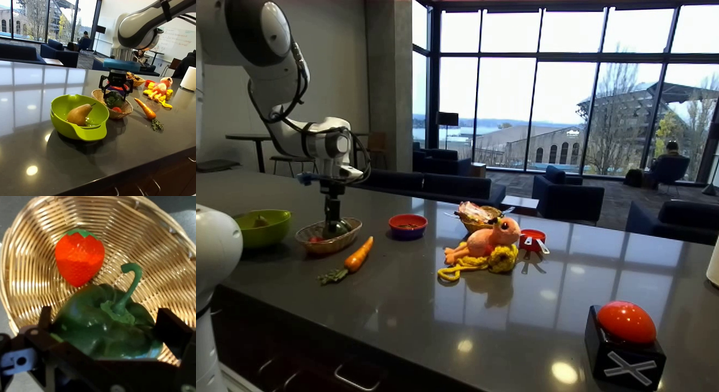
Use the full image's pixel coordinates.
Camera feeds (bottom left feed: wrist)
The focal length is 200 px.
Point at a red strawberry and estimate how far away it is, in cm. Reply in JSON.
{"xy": [80, 257], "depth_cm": 17.4}
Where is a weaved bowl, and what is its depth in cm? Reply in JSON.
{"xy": [24, 267], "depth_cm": 18.7}
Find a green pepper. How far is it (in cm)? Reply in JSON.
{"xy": [100, 329], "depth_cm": 13.5}
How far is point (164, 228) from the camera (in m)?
0.146
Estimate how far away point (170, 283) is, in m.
0.180
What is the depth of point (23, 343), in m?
0.112
